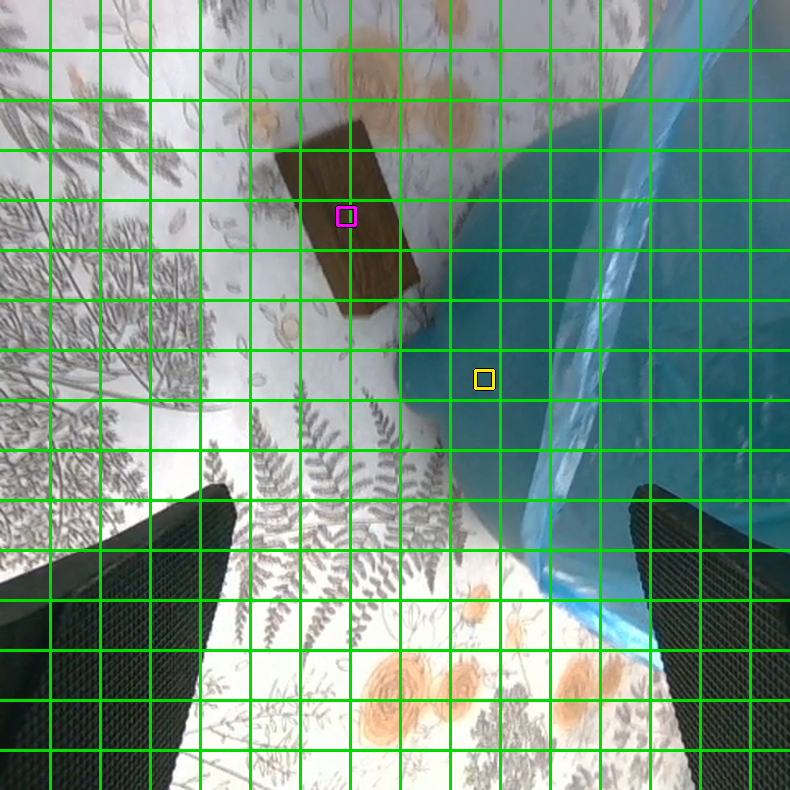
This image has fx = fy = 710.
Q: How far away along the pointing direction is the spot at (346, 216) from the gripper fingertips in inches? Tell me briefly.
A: About 4.5 in.
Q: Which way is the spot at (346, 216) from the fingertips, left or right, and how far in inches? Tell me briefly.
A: I'd say 1.2 in left.
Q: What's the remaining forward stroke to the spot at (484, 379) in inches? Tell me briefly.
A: Something like 3.2 in.
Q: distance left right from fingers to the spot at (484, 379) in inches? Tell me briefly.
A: Close to 0.6 in right.
